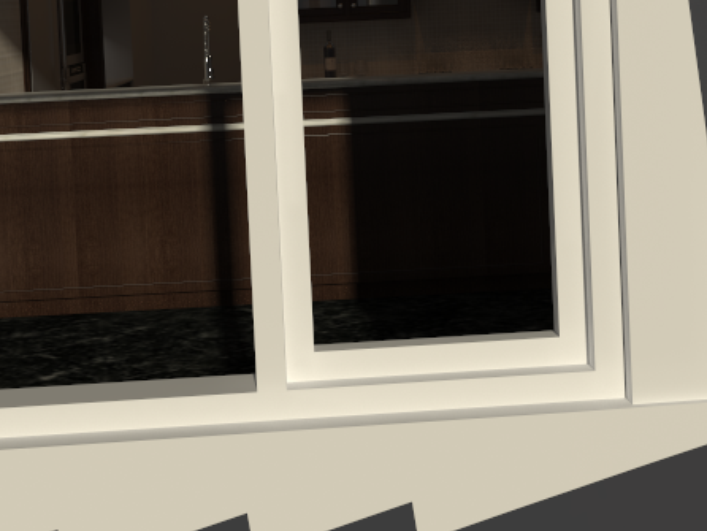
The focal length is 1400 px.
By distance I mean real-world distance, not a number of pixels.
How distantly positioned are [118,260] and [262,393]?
3.98m

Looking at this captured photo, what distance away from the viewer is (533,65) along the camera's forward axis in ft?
33.1

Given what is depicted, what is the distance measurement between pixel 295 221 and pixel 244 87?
322 mm

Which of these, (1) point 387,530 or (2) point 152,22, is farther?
(2) point 152,22

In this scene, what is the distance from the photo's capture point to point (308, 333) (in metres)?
3.14

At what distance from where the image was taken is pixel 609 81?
3.00 metres

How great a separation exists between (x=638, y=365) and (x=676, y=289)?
18 centimetres

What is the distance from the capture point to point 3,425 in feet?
10.1

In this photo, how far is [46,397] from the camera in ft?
10.3

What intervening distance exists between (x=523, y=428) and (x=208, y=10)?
10903mm

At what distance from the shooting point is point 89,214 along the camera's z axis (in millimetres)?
6896

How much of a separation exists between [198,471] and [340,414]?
32cm

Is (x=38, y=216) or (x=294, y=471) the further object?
(x=38, y=216)

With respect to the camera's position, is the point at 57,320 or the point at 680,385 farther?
the point at 57,320

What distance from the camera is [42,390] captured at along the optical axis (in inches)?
126

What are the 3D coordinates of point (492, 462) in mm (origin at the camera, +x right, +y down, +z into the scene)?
(295, 411, 3061)

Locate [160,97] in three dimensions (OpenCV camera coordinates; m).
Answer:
(-0.94, -0.81, 6.79)

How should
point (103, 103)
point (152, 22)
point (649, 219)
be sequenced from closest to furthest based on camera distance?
point (649, 219) → point (103, 103) → point (152, 22)

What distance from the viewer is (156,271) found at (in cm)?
696

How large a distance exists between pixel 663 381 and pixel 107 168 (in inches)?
168

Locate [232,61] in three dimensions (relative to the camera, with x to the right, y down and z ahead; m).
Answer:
(-1.18, -1.98, 13.53)

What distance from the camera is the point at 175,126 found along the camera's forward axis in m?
6.81

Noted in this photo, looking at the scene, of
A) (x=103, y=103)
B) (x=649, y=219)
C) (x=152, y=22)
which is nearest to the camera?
(x=649, y=219)
